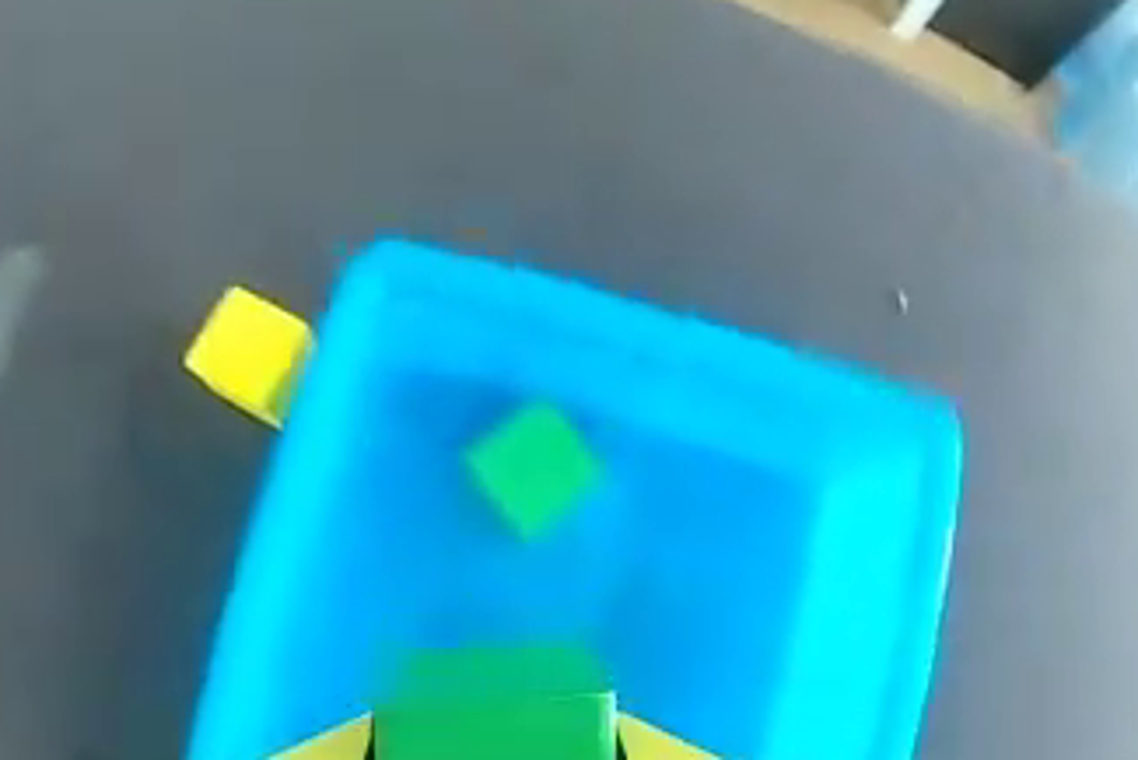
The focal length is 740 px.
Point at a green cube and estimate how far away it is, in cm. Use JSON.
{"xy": [537, 464], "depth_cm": 20.4}
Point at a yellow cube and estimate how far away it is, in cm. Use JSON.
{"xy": [246, 355], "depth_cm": 21.0}
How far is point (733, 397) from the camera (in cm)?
19.4
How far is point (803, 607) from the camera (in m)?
0.225
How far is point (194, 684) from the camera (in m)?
0.218
